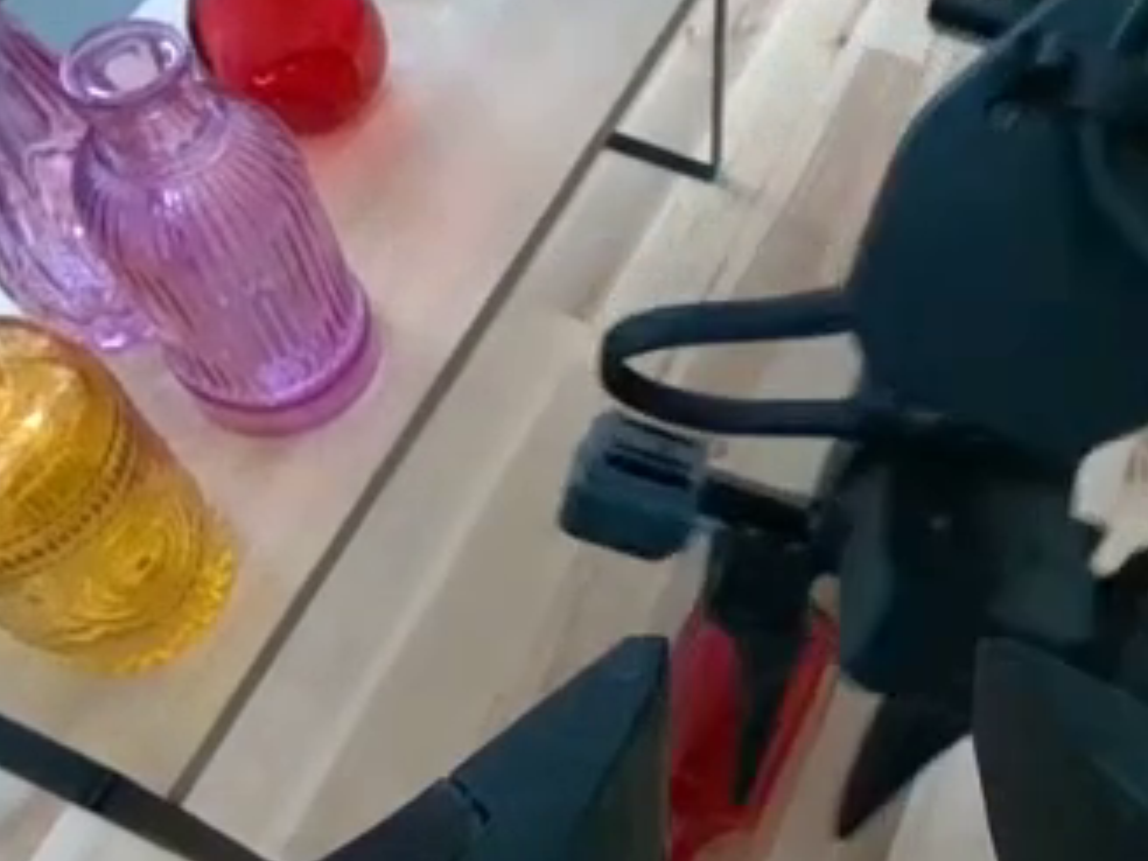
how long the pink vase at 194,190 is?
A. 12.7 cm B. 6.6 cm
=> A
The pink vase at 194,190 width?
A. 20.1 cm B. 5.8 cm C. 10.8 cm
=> B
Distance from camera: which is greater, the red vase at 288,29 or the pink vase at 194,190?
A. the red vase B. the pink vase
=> A
